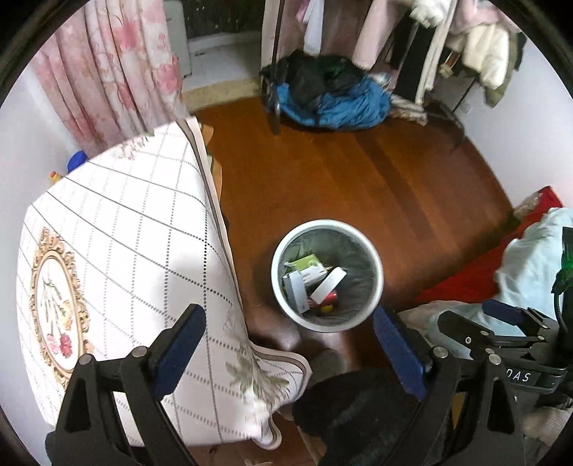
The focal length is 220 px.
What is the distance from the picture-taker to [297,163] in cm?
90.5

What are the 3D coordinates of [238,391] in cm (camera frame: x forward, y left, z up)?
(22.3, 6.2, -18.4)

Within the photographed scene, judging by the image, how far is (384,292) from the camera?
74.1 cm

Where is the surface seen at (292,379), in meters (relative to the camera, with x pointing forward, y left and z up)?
(0.318, -0.007, -0.228)

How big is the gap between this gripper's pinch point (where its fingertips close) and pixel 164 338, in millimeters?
76

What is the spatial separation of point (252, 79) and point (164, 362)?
1.59 metres

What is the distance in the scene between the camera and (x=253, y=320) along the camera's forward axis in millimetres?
669

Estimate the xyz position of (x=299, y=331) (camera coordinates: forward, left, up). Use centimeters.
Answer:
(67.1, -3.7, -28.7)

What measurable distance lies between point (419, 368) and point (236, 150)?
1.00 meters

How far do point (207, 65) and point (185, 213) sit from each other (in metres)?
1.75

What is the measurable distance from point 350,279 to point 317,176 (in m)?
0.48

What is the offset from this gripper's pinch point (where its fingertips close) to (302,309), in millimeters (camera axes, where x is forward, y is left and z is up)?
(426, -37, -139)

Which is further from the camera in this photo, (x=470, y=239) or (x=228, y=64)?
(x=228, y=64)

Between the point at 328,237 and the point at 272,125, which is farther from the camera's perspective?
the point at 272,125

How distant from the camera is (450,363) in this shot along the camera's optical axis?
56mm

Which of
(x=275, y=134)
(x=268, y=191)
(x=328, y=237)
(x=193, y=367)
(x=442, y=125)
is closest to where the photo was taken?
(x=193, y=367)

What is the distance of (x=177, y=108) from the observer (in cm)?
79.6

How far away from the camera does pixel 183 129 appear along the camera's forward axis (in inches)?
14.33

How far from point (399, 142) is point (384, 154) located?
196mm

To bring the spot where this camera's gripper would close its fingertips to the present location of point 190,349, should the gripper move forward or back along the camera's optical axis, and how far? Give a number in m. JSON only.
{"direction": "back", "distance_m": 0.041}

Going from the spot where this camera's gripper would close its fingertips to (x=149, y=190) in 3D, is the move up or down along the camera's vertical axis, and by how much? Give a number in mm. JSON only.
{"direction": "up", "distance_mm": 121}

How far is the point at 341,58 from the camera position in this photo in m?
0.81

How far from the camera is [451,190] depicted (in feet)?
3.21

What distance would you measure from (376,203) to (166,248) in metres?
0.83

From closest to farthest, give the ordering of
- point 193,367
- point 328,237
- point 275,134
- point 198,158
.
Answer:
point 193,367, point 198,158, point 328,237, point 275,134

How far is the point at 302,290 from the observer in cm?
55.8

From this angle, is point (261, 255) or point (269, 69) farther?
point (269, 69)
